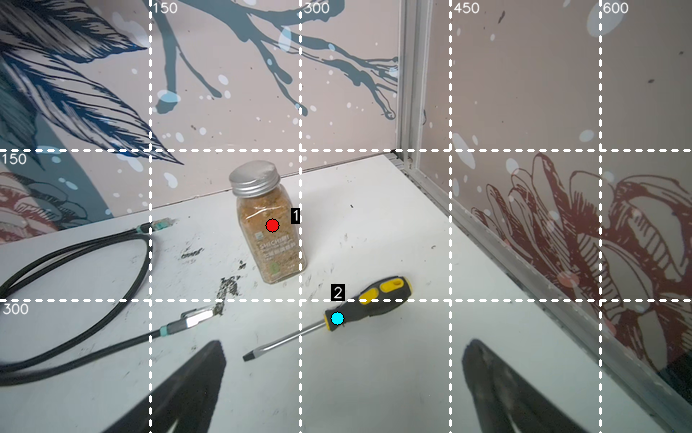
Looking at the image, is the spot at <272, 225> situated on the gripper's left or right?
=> left
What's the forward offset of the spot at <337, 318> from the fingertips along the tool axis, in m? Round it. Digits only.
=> 0.09
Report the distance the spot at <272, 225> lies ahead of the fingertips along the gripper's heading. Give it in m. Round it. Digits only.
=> 0.14
